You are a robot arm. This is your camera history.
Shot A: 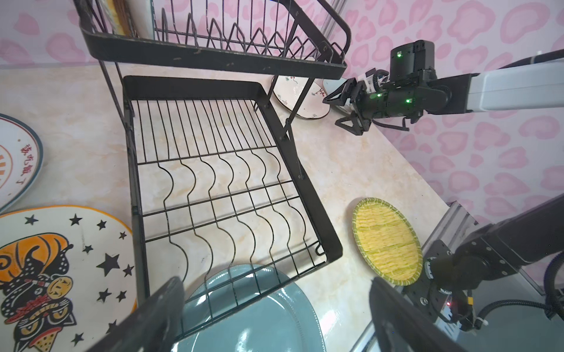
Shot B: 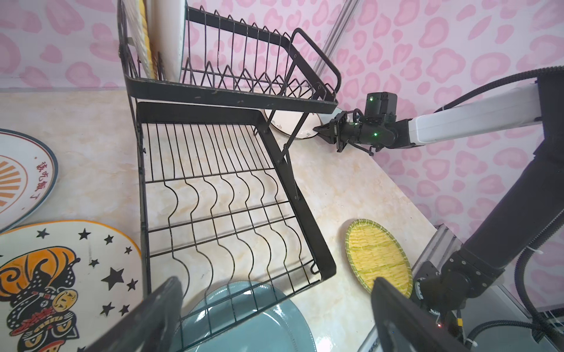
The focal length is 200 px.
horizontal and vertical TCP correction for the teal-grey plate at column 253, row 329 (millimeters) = 29 left, 243 down
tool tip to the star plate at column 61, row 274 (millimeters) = 331
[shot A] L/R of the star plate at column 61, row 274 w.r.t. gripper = left
